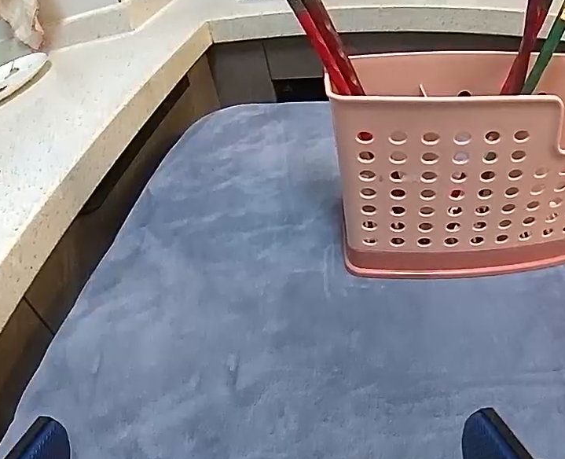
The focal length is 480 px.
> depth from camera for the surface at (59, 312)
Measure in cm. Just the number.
43.7
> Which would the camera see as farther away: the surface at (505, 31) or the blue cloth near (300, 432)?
surface at (505, 31)
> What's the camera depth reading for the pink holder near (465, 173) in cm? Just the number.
28.0
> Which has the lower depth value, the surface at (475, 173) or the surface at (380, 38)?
surface at (475, 173)
